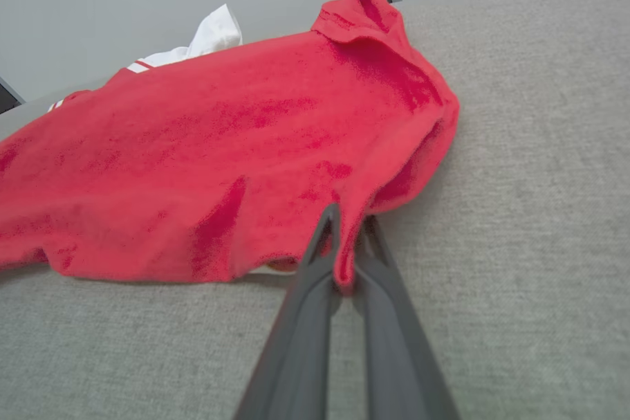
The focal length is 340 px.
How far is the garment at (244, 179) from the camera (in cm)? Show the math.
Real span ≈ 23.5 cm
Endpoints: (35, 262), (454, 97)
Apparent span = √((454 - 35)² + (262 - 97)²) = 450 px
Distance = focal length × real span / apparent span = 340 × 23.5 / 450 = 17.8 cm
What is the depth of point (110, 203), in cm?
16.7
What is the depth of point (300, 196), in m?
0.15
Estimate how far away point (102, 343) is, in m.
0.14
